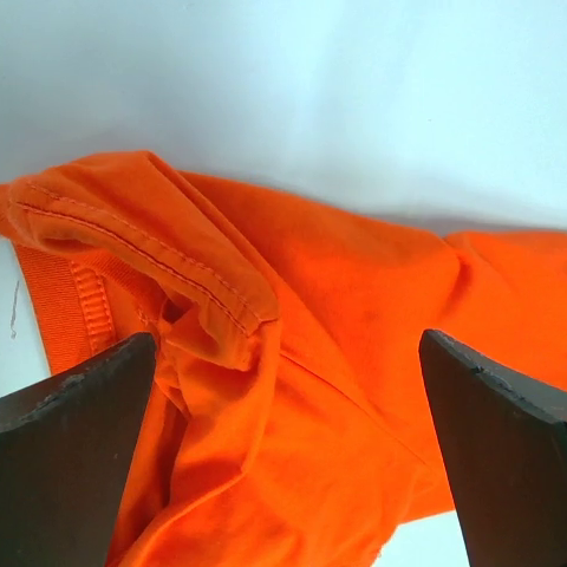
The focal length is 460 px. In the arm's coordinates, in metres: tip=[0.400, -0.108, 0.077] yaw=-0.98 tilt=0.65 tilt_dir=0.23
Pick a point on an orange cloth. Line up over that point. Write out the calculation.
Orange cloth: at (359, 307)
Where the gripper would land: (273, 323)
Offset right in the image ≈ 0.048 m
Offset up in the image ≈ -0.009 m (measured in the arm's xy plane; from this camera angle, the point appears above the landing spot)
Image right, in the arm's axes = (cos(yaw), sin(yaw)) = (cos(-0.98), sin(-0.98)) = (0.557, -0.830)
Image up, in the arm's axes = (-sin(yaw), cos(yaw)) = (0.830, 0.557)
Move = offset right * image right + offset up * image up = 0.048 * (0.557, -0.830) + (-0.009) * (0.830, 0.557) = (0.019, -0.045) m
Target = tip + move = (0.400, -0.108) + (0.019, -0.045) = (0.419, -0.153) m
Distance to move = sqrt(0.019^2 + (-0.045)^2) = 0.049 m
Lined up already (within 0.02 m)? 0.049 >= 0.02, so no
